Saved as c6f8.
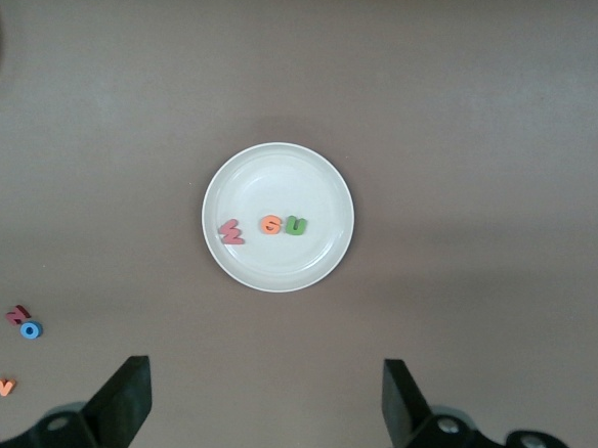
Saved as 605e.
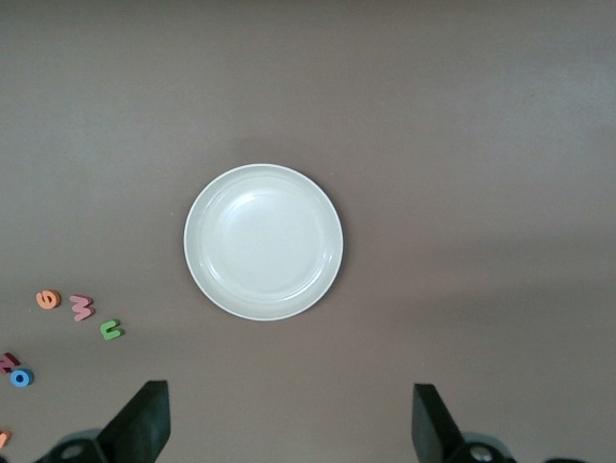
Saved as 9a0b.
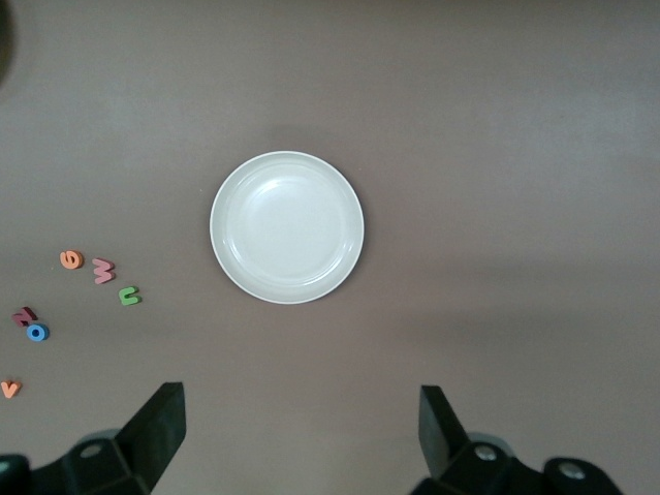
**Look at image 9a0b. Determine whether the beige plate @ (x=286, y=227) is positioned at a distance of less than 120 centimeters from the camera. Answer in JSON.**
{"estimate": true}

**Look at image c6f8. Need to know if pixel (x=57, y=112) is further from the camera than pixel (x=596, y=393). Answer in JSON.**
{"estimate": false}

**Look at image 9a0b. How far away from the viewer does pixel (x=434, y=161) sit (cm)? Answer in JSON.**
{"estimate_cm": 52.5}

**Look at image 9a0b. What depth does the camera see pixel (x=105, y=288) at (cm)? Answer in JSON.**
{"estimate_cm": 56.1}

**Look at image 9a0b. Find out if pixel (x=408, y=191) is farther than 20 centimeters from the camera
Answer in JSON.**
{"estimate": true}

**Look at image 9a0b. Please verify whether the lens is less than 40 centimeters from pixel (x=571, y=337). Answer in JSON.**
{"estimate": false}

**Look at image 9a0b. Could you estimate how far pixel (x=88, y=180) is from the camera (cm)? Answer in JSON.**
{"estimate_cm": 53.5}

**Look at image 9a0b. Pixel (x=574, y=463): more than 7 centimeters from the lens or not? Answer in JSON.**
{"estimate": true}

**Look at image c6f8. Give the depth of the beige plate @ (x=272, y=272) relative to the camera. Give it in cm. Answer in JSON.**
{"estimate_cm": 54.8}

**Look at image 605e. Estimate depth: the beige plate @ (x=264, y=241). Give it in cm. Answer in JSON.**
{"estimate_cm": 54.1}

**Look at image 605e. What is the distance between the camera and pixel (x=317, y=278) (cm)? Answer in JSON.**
{"estimate_cm": 53.9}

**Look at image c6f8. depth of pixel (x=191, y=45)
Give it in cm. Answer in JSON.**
{"estimate_cm": 50.5}

